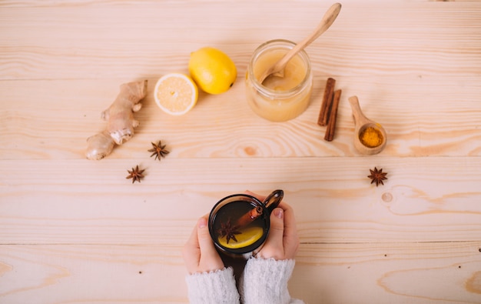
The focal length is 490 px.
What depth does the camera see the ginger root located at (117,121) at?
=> 0.680 metres.
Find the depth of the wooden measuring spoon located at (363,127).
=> 0.678 metres.
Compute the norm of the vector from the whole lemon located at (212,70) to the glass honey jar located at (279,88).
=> 0.097 metres.
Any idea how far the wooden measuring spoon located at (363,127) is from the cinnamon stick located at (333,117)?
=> 0.044 metres.
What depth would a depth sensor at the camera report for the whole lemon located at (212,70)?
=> 0.671 metres.
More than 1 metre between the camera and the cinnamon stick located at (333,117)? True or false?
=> False.
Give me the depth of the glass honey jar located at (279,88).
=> 0.691 metres.
